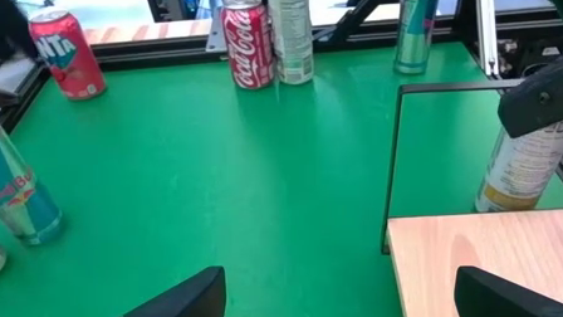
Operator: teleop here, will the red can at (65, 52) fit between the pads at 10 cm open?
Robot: yes
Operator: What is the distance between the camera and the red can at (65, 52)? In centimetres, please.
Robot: ~58.5 cm
